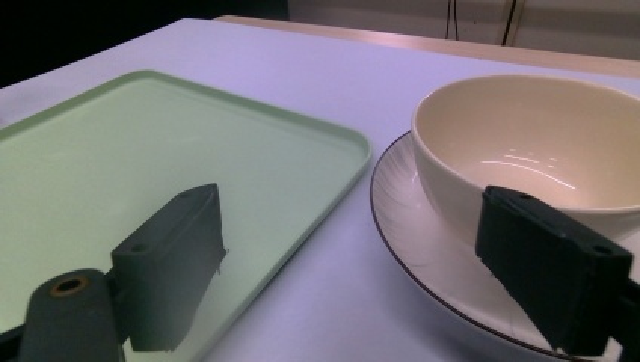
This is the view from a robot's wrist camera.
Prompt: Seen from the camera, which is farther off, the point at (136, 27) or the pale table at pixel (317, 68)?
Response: point at (136, 27)

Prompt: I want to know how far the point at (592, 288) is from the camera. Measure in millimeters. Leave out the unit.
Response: 63

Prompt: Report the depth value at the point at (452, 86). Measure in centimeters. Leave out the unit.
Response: 20.1

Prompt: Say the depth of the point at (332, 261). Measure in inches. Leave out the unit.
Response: 7.9

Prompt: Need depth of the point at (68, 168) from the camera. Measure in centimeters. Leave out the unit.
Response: 30.4

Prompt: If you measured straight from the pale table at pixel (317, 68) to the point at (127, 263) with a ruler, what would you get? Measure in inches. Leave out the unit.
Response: 15.3

